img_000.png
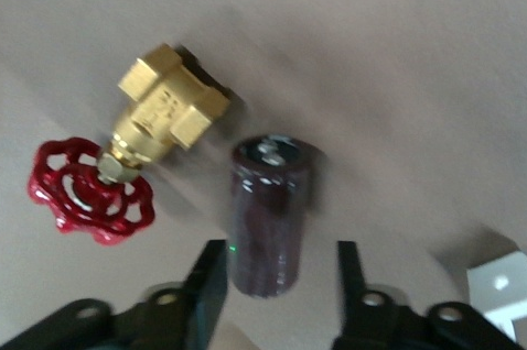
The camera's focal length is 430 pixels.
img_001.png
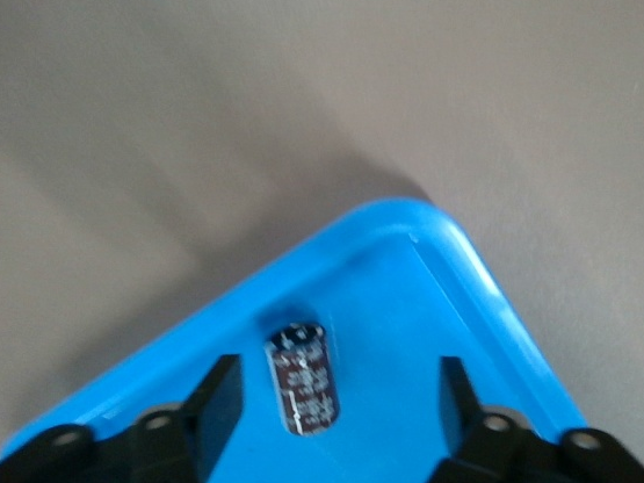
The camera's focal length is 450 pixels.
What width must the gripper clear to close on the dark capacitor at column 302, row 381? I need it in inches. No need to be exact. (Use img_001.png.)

1 in

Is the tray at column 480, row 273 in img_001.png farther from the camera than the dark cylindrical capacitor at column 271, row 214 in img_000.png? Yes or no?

yes

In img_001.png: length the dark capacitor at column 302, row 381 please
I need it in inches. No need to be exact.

2 in

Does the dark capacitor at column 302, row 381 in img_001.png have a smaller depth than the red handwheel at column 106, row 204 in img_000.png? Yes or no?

no

